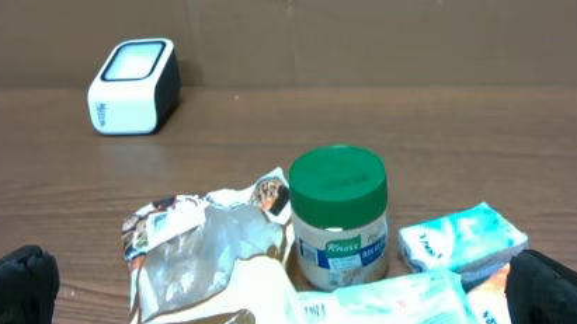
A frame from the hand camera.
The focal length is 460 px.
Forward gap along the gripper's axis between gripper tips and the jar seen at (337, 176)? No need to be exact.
It's 18 centimeters.
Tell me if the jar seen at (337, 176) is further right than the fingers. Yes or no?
Yes
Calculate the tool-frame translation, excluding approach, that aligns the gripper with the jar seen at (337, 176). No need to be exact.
Go 3 centimeters right and 10 centimeters down.
